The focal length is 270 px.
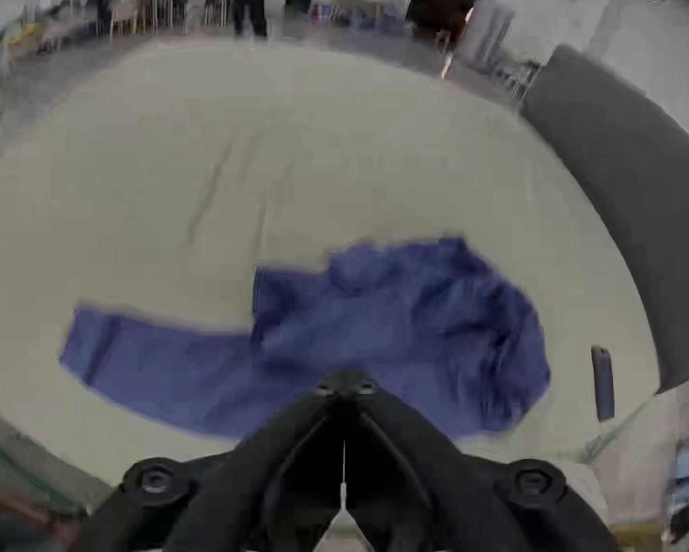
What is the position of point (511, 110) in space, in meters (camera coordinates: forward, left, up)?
(0.793, -0.659, 0.626)

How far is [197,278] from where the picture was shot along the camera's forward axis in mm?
259

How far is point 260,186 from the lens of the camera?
0.335m

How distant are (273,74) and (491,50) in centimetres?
676.3

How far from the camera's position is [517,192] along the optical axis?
0.489 meters

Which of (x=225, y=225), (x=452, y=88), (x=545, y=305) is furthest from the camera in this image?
(x=452, y=88)

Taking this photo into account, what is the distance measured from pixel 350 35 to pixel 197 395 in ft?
13.012

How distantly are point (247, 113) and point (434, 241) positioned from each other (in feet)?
1.279

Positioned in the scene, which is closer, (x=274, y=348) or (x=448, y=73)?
(x=274, y=348)

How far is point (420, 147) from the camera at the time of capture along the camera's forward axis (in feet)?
1.540

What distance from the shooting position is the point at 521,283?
36.8 cm

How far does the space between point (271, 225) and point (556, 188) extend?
29.14 inches

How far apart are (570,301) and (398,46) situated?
12.980ft

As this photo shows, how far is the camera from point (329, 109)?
466 mm

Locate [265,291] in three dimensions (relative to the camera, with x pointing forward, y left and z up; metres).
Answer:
(0.264, 0.079, -0.016)

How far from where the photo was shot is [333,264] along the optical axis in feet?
0.978

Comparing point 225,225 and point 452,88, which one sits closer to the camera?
point 225,225

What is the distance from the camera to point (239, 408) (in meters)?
0.210

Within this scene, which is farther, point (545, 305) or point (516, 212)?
point (516, 212)

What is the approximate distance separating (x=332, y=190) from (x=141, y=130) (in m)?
0.365

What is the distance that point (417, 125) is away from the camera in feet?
1.677

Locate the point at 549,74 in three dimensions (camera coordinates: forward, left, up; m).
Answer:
(0.830, -1.041, 0.968)

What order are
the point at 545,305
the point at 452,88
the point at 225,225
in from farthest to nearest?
the point at 452,88, the point at 545,305, the point at 225,225
